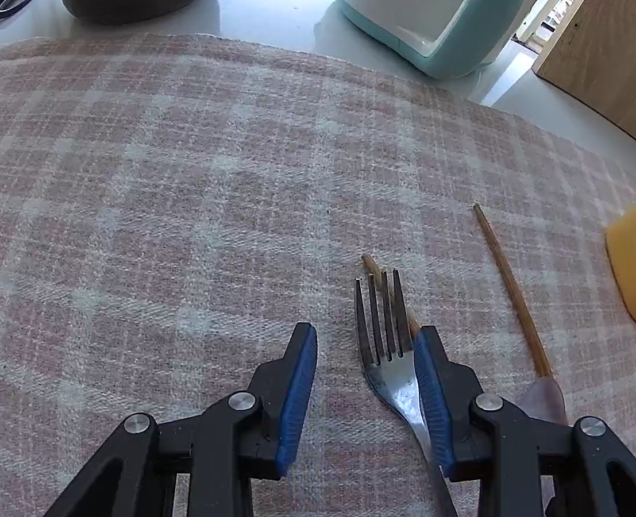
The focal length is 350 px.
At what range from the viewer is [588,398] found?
0.156 m

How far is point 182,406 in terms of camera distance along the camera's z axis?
11.9cm

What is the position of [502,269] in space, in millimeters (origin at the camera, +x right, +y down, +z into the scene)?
(101, 7, 176)

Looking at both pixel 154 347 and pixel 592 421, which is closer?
pixel 592 421

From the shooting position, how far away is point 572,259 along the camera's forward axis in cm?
19.7

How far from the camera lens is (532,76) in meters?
0.309

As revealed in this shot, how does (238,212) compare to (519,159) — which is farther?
(519,159)

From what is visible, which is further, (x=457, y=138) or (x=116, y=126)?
(x=457, y=138)

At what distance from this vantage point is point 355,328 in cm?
14.7

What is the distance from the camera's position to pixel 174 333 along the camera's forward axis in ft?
0.425

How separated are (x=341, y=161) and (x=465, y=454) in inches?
5.97

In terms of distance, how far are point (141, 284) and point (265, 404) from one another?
0.275ft

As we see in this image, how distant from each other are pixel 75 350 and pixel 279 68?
0.194 metres

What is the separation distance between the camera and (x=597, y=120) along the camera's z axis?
12.65 inches

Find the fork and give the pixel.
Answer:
[391, 359]

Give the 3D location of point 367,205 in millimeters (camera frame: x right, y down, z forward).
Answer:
(25, -26, 174)

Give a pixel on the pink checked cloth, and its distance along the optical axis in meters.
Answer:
(131, 169), 0.152 meters

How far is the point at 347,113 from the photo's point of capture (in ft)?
0.649

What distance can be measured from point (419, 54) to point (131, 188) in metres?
0.205
